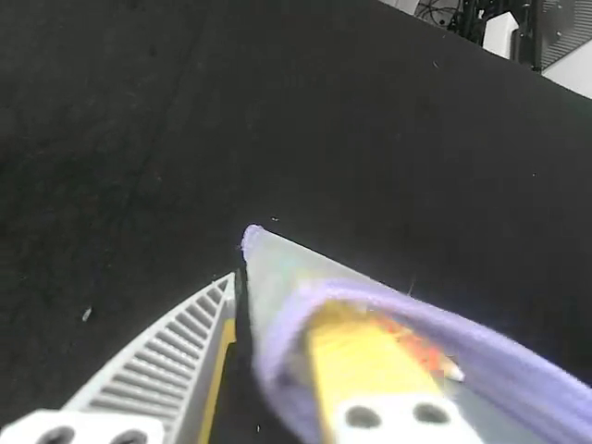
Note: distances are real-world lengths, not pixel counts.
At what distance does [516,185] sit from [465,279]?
99 mm

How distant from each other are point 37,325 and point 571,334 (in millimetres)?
391

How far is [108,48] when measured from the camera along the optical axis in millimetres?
304

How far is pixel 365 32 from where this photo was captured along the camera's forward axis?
0.359 meters

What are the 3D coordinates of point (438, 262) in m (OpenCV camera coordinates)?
(0.120, 0.036, 0.328)

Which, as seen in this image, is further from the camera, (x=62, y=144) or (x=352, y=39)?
(x=352, y=39)

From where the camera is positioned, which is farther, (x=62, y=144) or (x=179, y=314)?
(x=62, y=144)

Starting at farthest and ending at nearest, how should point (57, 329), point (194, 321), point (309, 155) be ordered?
point (309, 155) → point (57, 329) → point (194, 321)

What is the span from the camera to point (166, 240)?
0.284 m

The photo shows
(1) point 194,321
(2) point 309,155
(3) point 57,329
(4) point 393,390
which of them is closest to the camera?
(4) point 393,390

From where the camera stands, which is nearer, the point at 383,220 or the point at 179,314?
the point at 179,314

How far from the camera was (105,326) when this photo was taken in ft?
0.868

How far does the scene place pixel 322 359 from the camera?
90 mm

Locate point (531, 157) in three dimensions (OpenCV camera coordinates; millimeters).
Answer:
(216, -51, 369)

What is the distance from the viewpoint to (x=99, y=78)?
0.977 feet

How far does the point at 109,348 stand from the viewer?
0.860 ft

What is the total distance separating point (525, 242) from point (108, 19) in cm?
37.0

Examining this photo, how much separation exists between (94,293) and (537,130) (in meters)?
0.384

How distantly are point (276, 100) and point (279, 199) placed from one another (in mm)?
79

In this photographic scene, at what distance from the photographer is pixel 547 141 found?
377mm

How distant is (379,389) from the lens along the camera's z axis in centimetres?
7.9

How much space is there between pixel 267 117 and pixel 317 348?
0.250 m

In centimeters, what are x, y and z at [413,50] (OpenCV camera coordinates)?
(11.1, -14.3, 36.6)
